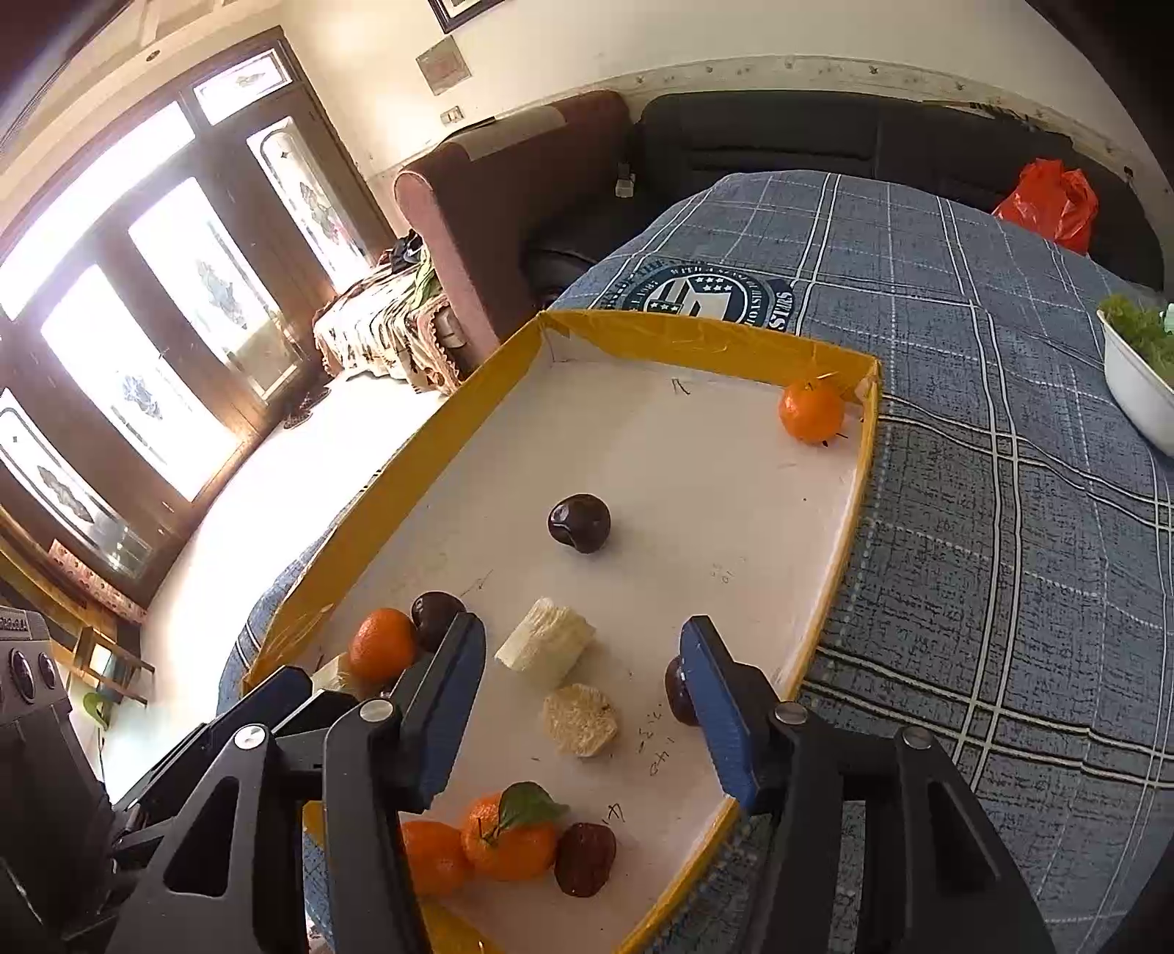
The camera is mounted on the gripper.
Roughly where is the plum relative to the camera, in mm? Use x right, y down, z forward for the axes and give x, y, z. (-1, 7, 208)
